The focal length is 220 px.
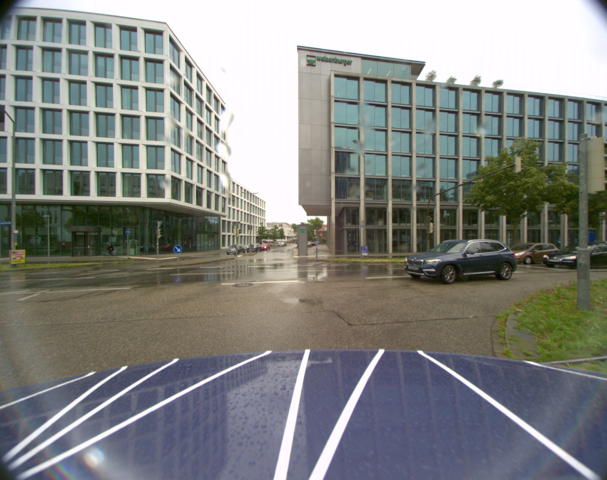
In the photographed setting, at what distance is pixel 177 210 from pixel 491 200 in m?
37.9

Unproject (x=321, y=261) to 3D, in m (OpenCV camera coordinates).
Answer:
(1.72, 2.06, 21.16)

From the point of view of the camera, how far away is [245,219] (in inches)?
2597

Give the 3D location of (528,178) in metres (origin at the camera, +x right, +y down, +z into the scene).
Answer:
(19.34, -5.28, 18.44)

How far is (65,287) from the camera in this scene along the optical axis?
8519 millimetres

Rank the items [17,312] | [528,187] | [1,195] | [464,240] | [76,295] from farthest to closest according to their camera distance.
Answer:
[464,240] > [1,195] > [528,187] > [76,295] > [17,312]

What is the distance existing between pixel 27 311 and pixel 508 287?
15.0m

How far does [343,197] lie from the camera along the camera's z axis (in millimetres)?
29821

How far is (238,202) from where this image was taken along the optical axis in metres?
60.4

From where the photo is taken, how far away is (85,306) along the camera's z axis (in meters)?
6.04

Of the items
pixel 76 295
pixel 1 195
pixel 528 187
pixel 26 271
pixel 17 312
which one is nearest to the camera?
pixel 17 312

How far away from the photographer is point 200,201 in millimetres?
33764

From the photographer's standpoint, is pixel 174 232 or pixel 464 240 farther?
pixel 174 232

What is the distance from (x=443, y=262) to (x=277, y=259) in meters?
16.4

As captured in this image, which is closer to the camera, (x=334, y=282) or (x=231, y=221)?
(x=334, y=282)

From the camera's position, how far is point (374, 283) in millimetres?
9285

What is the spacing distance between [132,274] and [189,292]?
675 cm

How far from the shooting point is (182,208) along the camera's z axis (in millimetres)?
30374

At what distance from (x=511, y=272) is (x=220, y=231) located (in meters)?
49.4

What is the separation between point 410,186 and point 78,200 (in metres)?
41.5

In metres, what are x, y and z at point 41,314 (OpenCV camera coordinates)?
(-6.31, 1.80, 5.41)

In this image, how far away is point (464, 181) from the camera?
3205cm
